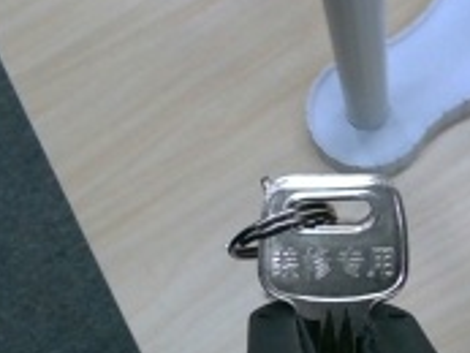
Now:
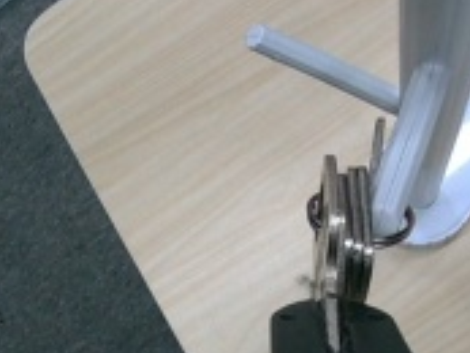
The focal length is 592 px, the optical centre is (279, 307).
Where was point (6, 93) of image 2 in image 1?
out of view
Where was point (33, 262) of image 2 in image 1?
[13, 267]
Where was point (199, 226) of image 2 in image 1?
[133, 153]
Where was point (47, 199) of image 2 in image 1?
[31, 205]
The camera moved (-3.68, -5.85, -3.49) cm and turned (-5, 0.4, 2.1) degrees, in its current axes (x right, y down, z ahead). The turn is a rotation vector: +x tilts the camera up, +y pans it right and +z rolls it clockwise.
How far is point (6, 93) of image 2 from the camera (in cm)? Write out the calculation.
In image 1: out of view, so can't triangulate
Depth ~ 104.3 cm
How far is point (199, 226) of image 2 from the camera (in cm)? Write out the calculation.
In image 1: (133, 153)
Lens distortion: small
Corrected for the turn = (133, 153) rotated by (5, -0.4, -2.1) degrees = (118, 102)
Parallax in y = 102 - 226 = -124 px
Pixels from centre = 102 - 307 = -205 px
Depth = (focal length * move down - pixels from centre * move ahead) / parallax = (592 * (-5.85) - (-205) * (-3.49)) / (-124) = (-3463.2 - 715.45) / (-124) = -4178.65 / (-124) = 33.7 cm
